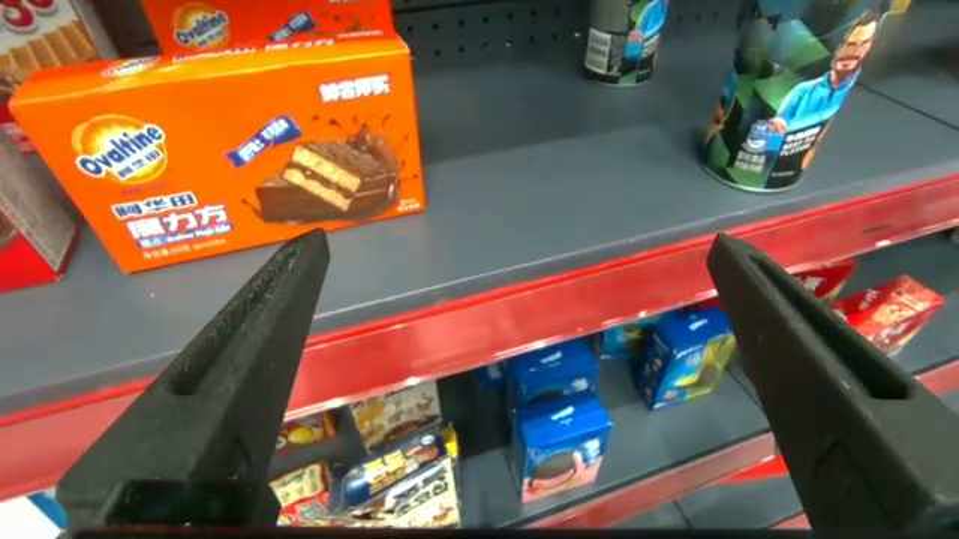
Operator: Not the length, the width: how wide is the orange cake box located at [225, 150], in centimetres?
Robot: Roughly 10.3 cm.
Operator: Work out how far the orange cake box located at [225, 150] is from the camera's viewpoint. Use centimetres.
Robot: Roughly 24.1 cm.
